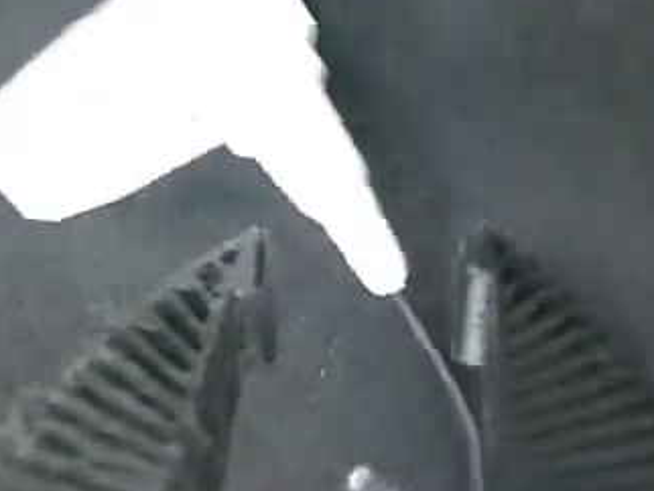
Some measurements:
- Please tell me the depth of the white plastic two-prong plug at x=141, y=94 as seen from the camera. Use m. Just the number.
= 0.137
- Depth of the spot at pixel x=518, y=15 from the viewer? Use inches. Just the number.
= 5.6
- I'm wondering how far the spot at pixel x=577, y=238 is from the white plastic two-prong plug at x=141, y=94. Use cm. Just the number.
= 7.8
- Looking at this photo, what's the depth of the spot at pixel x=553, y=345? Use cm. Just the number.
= 10.6
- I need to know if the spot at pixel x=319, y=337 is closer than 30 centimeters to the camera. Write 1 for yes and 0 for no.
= 1
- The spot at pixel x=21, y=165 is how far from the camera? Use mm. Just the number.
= 143
